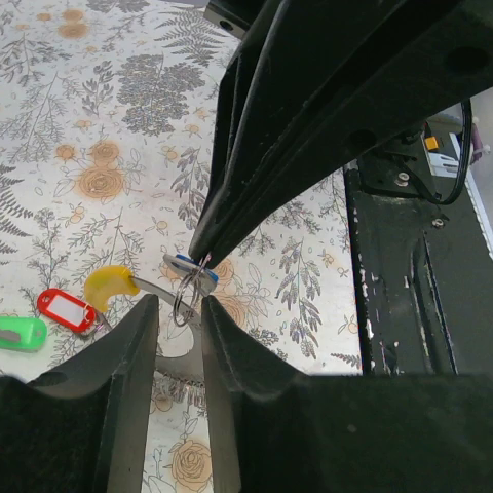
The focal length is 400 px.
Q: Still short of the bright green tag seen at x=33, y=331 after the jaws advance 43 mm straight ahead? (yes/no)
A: yes
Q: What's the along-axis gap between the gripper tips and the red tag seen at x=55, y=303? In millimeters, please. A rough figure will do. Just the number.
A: 82
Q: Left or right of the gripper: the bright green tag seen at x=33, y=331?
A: left
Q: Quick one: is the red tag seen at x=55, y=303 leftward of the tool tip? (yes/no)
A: yes
